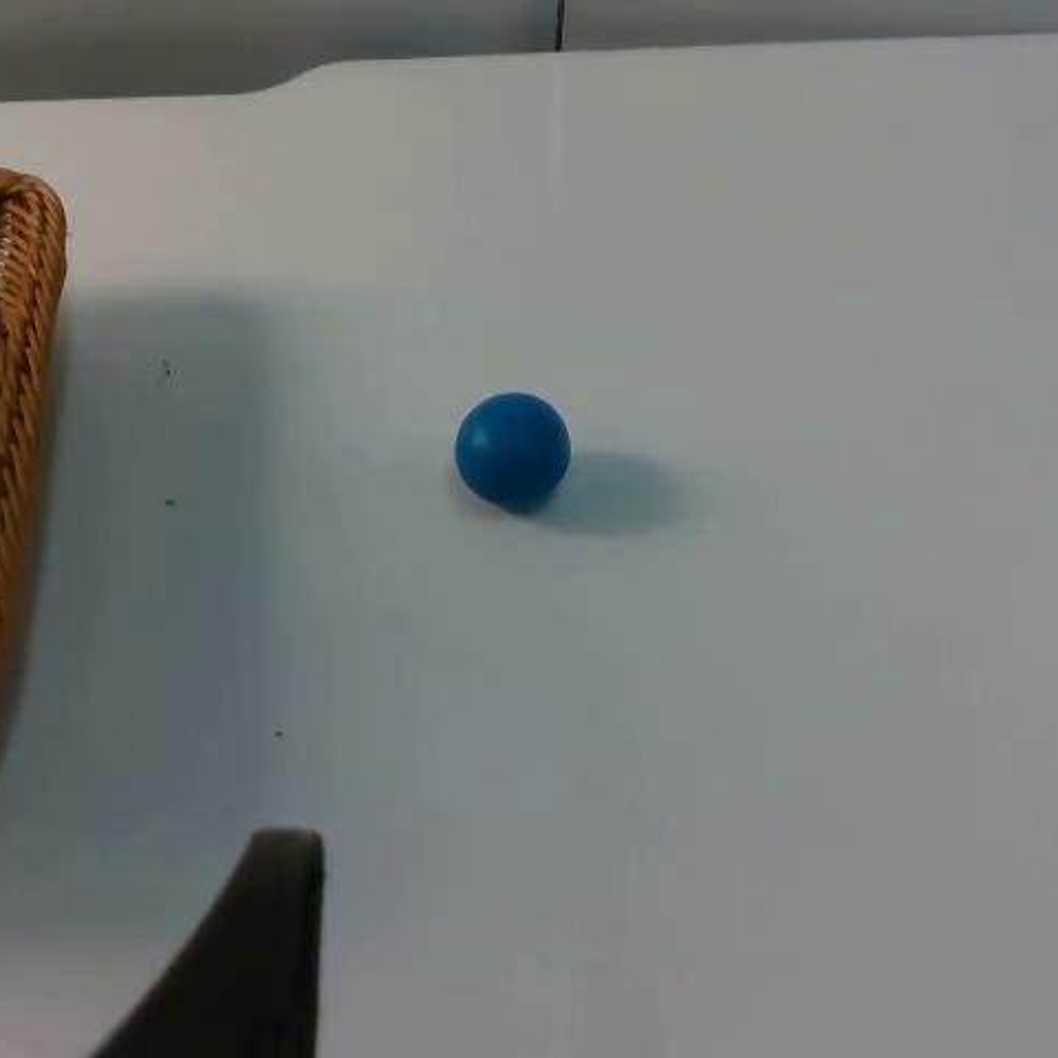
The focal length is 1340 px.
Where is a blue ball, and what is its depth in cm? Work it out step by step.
Pixel: (514, 448)
Edges: (460, 423), (565, 476)
Apparent span = sqrt((565 - 460)**2 + (476 - 423)**2) = 118 px
Actual span ~ 4.5 cm
Distance from the camera = focal length * actual span / apparent span = 1340 * 4.5 / 118 = 51.1 cm
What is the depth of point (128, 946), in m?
0.421
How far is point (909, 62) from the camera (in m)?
0.743
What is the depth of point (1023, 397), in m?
0.564
